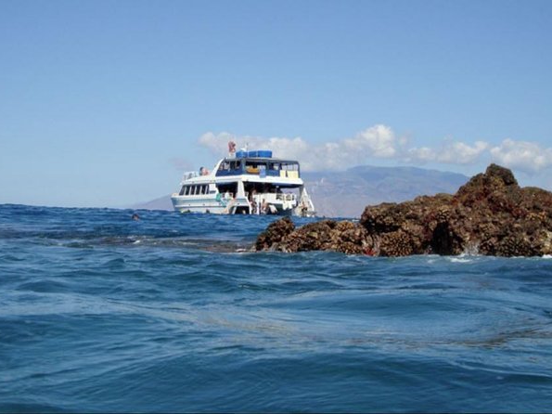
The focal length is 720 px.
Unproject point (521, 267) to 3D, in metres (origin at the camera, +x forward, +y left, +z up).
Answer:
(12.26, -4.20, -1.04)

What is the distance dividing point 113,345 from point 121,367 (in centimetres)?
73

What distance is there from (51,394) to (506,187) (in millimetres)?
13184

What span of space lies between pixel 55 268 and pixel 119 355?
22.1 feet

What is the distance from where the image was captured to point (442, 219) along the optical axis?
1521 centimetres

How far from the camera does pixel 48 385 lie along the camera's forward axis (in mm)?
4602

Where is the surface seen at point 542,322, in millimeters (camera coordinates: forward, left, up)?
(7326, -2715, -1178)

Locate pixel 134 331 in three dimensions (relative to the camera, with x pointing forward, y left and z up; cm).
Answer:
(636, 125, -111)

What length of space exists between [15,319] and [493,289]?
623cm

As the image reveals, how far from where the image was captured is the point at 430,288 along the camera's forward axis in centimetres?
992

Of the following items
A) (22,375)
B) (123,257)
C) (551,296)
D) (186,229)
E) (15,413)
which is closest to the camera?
(15,413)

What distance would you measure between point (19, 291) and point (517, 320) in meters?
5.91

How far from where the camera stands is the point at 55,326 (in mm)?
6481

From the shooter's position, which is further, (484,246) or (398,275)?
(484,246)

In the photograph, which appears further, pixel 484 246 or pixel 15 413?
pixel 484 246

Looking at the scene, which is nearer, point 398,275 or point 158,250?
point 398,275

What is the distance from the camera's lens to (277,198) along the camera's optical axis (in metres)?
58.3

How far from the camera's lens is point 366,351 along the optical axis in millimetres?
5556

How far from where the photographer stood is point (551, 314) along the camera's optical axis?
7903 millimetres

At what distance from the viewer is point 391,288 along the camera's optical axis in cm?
1000

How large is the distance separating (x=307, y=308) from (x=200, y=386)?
11.3 ft

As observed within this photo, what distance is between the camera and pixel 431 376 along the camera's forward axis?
482 cm

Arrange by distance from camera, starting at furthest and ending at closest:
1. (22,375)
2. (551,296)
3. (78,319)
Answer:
(551,296) → (78,319) → (22,375)
